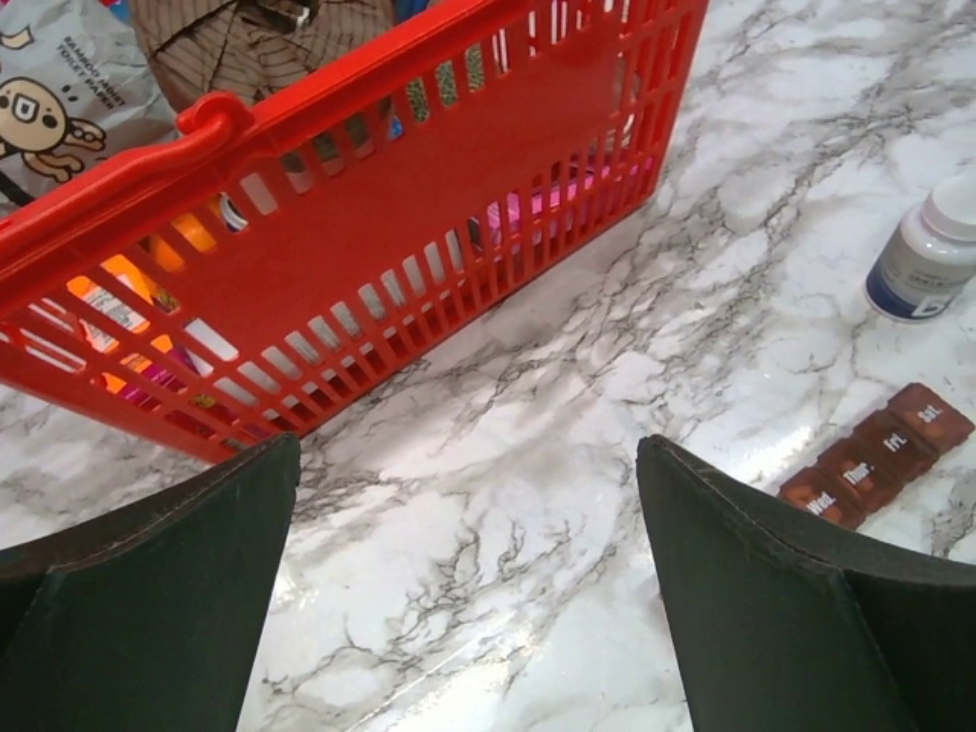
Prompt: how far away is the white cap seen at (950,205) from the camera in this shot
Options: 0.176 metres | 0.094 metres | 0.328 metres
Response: 0.328 metres

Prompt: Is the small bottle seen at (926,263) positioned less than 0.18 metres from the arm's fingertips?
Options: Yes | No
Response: No

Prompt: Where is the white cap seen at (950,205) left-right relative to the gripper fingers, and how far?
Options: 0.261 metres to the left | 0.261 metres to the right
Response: 0.261 metres to the right

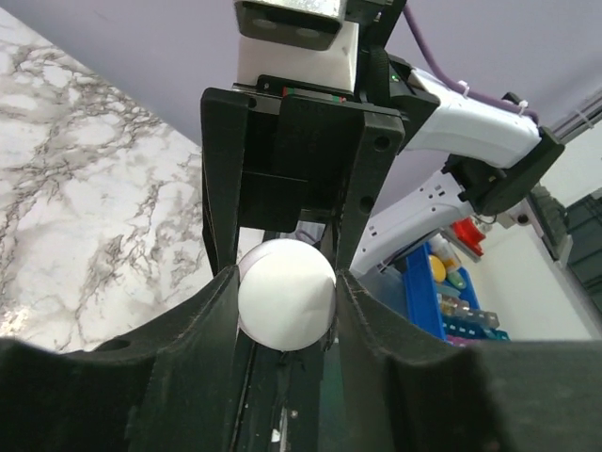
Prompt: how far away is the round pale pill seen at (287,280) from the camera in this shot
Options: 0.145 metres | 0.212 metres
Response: 0.145 metres

